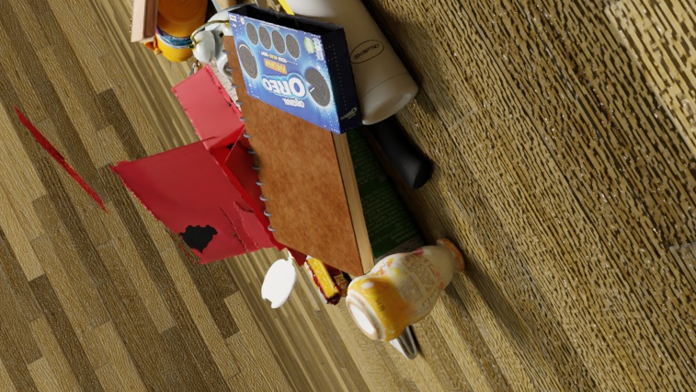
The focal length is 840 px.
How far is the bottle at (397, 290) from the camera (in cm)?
75.1
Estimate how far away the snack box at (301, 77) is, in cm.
69.1
